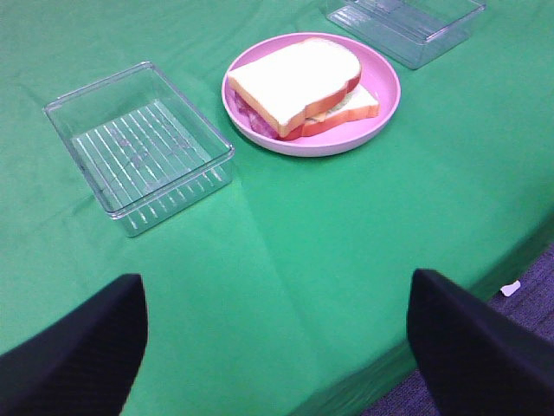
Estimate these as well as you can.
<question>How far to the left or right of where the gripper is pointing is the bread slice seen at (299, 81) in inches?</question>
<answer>Right: 1.3 in</answer>
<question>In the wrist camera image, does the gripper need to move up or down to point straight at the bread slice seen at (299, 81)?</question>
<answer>Up</answer>
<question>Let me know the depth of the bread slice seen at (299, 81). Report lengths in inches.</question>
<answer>19.5 in</answer>
